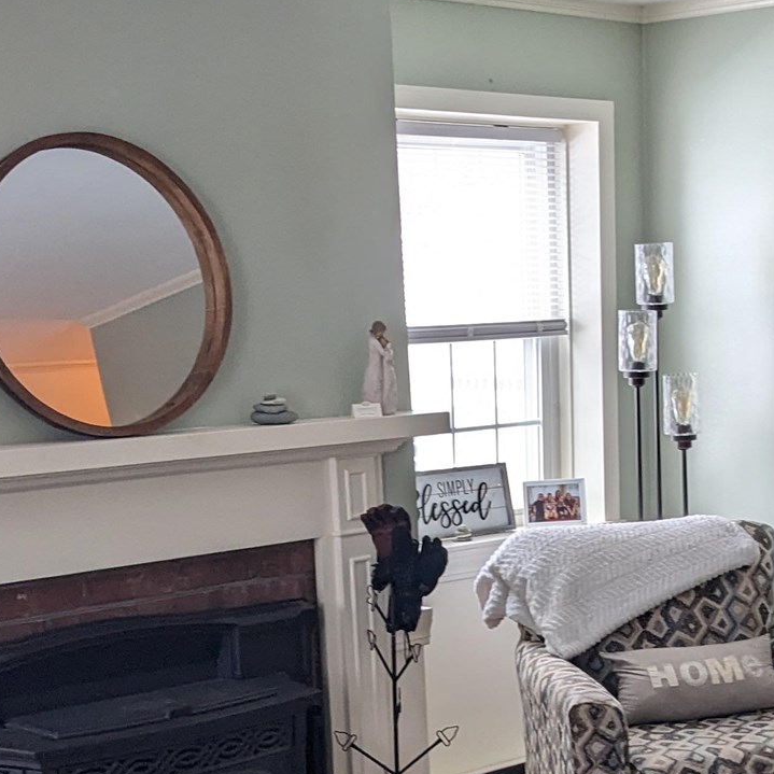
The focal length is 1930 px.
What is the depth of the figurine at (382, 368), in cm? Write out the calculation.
Edges: (381, 320), (381, 415)
Real size ≈ 21.6 cm
Apparent size = 415 - 320 = 95 px
Distance = focal length · real size / apparent size = 1930 · 21.6 / 95 = 438.8 cm
